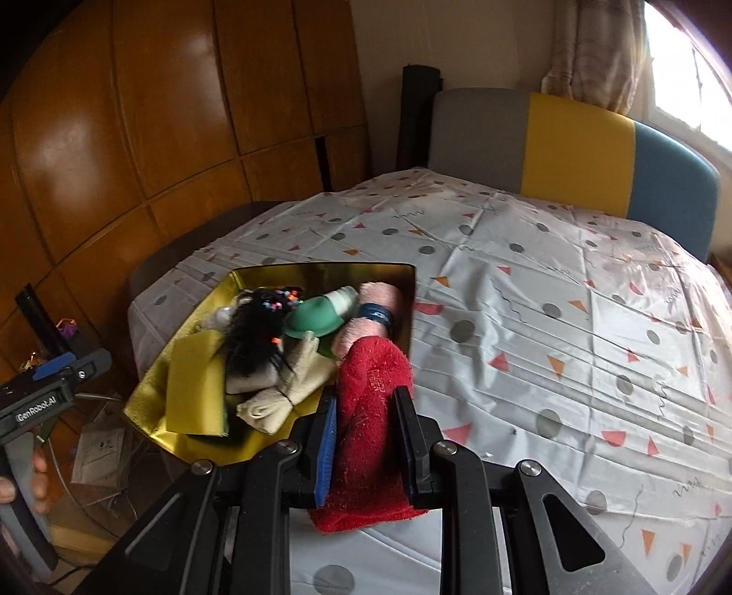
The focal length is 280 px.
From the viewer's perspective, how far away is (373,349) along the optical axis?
0.13 m

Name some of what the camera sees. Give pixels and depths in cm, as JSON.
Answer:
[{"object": "white patterned cloth", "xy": [548, 321], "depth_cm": 30.7}, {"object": "gold tin", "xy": [151, 407], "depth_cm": 24.5}, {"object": "red fuzzy sock", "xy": [372, 412], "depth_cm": 10.4}, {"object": "green bottle", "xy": [320, 316], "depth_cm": 30.1}, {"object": "beige cloth", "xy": [283, 394], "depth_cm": 23.9}]

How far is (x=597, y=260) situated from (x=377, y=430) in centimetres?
58.4

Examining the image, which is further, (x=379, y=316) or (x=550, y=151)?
(x=550, y=151)

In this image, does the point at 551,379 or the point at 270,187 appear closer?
the point at 551,379

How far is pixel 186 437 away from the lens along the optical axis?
24.0cm

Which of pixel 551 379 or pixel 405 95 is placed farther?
pixel 405 95

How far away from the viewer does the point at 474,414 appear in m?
0.23

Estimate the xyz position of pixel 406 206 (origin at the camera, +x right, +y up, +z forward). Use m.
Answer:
(0.095, 0.254, 0.590)

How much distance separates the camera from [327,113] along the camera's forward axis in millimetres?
1058

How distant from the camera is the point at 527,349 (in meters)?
0.28

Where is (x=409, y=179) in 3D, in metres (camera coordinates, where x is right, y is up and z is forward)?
(0.142, 0.437, 0.795)

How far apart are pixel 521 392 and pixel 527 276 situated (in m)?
0.22

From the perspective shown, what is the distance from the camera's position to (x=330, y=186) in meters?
1.24

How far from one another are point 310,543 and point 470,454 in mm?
175

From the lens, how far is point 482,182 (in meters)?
0.84

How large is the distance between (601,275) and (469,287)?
0.30m

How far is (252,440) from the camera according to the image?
0.776ft
